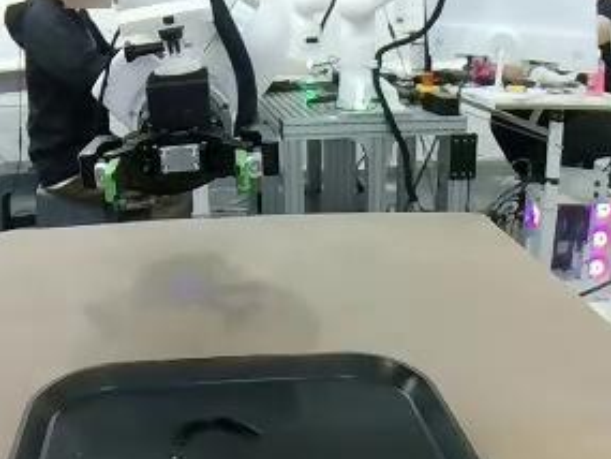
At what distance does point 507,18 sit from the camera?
2.441 meters

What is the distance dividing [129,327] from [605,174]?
2601 millimetres

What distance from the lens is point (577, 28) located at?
7.637 feet

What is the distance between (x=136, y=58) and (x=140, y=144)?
0.102 metres

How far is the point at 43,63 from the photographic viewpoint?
2.137 m

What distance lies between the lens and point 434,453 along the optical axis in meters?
0.447

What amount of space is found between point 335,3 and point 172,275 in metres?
2.013

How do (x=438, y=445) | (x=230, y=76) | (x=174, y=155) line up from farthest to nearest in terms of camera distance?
(x=230, y=76)
(x=174, y=155)
(x=438, y=445)

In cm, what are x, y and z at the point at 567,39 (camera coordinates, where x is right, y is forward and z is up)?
(84.0, 236.3, 63.0)

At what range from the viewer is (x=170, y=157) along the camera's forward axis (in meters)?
0.589

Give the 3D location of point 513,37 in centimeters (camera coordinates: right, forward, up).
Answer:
(68.7, 246.1, 64.8)

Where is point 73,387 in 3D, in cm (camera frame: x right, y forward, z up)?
(-15.5, 49.2, -10.3)

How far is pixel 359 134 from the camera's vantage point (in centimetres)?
244.5

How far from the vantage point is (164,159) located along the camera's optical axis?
589 millimetres

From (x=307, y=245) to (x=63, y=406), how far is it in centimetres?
37.5

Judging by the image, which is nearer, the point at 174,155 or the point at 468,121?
the point at 174,155

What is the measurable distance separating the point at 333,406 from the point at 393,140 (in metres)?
2.078

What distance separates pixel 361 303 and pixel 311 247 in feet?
0.483

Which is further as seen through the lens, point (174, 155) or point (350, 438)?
point (174, 155)

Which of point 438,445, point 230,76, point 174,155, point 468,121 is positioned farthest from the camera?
point 468,121

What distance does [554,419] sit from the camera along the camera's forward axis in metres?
0.488

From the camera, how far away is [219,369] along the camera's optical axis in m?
0.524

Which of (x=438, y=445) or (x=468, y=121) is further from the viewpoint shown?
(x=468, y=121)
